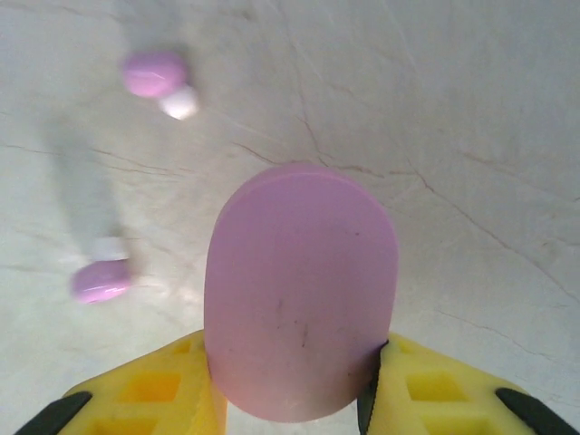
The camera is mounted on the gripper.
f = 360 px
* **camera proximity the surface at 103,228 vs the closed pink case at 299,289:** The closed pink case at 299,289
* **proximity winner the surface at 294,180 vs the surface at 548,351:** The surface at 294,180
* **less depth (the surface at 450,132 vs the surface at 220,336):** The surface at 220,336
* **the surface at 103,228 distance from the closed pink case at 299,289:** 0.100 m
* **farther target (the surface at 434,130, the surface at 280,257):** The surface at 434,130
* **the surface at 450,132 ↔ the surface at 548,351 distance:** 0.096 m
